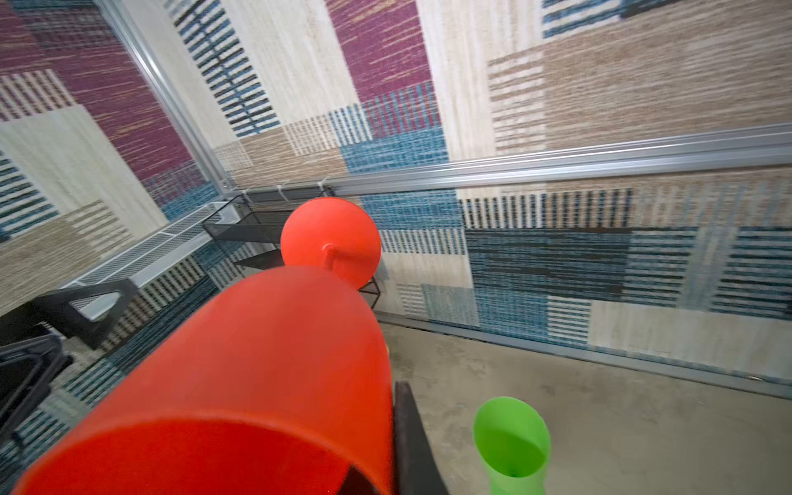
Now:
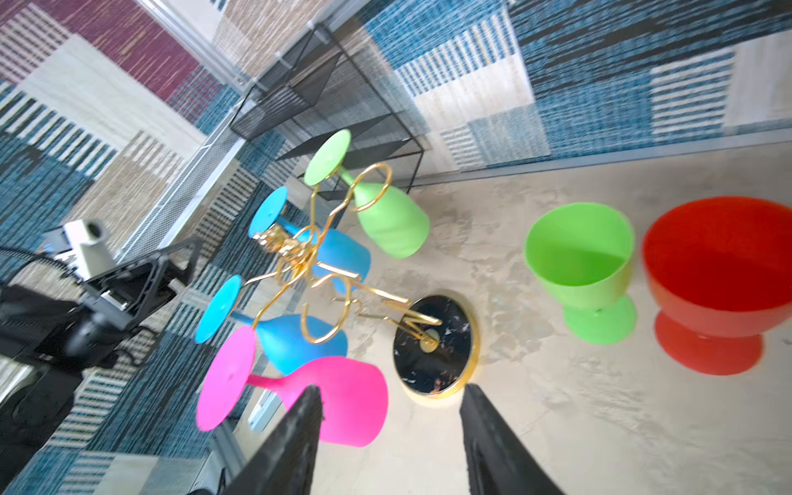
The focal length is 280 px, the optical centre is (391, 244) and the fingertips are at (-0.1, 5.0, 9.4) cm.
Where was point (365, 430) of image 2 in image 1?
out of view
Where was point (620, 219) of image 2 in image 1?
[542, 422]
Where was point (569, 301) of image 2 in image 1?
[500, 485]
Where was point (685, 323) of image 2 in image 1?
out of view
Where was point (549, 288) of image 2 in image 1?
[486, 467]
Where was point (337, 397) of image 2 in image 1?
out of view
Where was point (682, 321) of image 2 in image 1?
out of view
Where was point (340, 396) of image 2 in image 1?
out of view
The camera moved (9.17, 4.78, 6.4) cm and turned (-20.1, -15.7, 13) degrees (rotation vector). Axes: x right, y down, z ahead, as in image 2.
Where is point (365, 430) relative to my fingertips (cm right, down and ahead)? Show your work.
Match in image 1: out of view, so can't triangulate
Estimated depth ≈ 29.4 cm
Right of the camera ≈ -2.7 cm
Down from the camera ≈ 18.4 cm
From the fingertips = (right, down, depth) − fingertips = (-2.7, 18.4, 29.4) − (-0.1, 5.0, 9.4) = (-2.6, 13.4, 20.0) cm
Between the fingers? no
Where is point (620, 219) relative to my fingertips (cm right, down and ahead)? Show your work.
Match in image 1: (542, 422)
Lens distortion: small, but non-square pixels can throw off triangulation
Estimated depth ≈ 23.7 cm
Right of the camera ≈ 19.5 cm
Down from the camera ≈ -2.0 cm
From the fingertips = (right, down, depth) − fingertips = (19.5, -2.0, 23.7) − (-0.1, 5.0, 9.4) = (19.6, -7.0, 14.3) cm
Between the fingers? no
